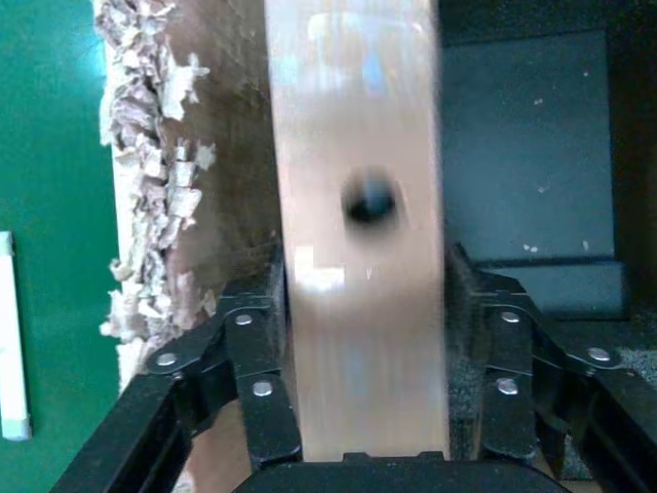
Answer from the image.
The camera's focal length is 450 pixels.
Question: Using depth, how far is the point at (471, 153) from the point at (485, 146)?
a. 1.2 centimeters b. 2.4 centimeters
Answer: a. 1.2 centimeters

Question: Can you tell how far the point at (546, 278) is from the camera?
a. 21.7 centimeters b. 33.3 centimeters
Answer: b. 33.3 centimeters

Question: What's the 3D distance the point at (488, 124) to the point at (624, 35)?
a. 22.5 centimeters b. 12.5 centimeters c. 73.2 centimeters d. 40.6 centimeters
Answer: b. 12.5 centimeters

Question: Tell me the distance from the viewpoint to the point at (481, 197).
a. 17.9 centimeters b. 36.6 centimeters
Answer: b. 36.6 centimeters

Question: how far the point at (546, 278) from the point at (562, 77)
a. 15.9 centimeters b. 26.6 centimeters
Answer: a. 15.9 centimeters

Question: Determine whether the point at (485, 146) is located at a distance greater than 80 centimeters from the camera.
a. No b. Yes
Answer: a. No

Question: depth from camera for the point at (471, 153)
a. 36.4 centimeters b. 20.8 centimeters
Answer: a. 36.4 centimeters

